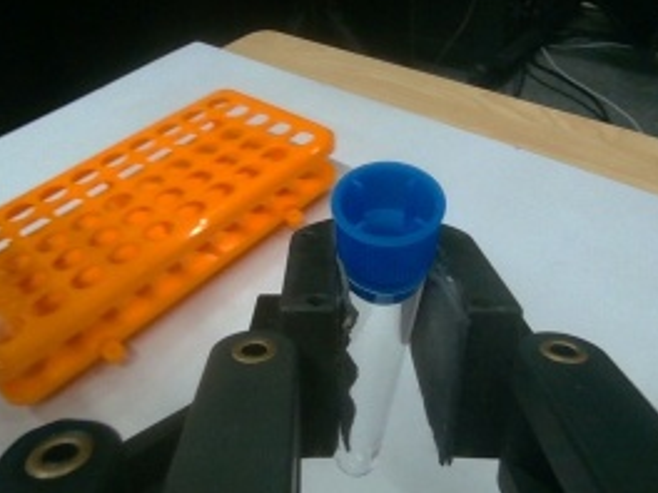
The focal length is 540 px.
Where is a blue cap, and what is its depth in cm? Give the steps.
Position in the image: (387, 197)
Edge pixels: (388, 163), (388, 300)
Apparent span = 300 - 163 = 137 px
Real span ≈ 1.8 cm
Depth = focal length × real span / apparent span = 540 × 1.8 / 137 = 7.1 cm
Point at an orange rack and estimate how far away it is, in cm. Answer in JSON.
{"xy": [100, 245], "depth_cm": 31.1}
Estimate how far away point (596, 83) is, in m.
1.65
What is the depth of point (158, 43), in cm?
126.3
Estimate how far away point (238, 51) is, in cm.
63.4
